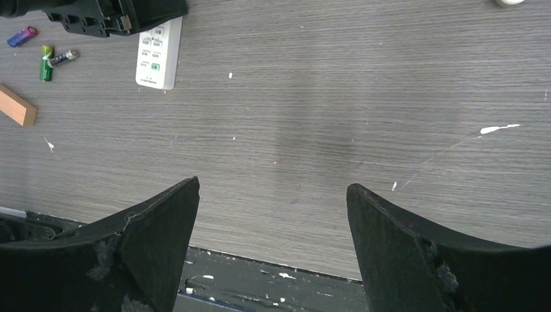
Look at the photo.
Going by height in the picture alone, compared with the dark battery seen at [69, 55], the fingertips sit lower.
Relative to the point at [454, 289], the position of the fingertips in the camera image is higher.
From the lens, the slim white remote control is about 27.5 cm away.
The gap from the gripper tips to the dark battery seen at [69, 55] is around 33.1 cm.
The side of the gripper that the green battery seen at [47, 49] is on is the left.
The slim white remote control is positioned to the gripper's left.
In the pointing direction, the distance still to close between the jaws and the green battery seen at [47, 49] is 23.3 cm.
